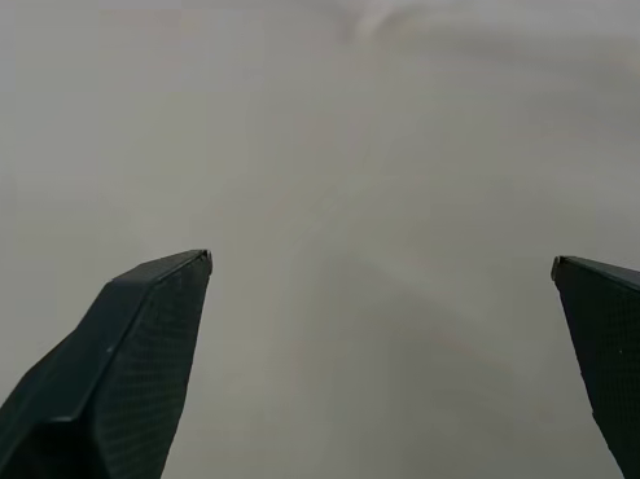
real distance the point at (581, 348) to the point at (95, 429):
7.8 centimeters
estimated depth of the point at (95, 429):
5.8 centimeters
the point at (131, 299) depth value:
7.0 centimeters
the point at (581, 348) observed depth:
8.8 centimeters
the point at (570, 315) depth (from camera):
9.2 centimeters
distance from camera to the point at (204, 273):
9.9 centimeters
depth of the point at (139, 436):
6.8 centimeters
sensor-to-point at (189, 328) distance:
8.9 centimeters
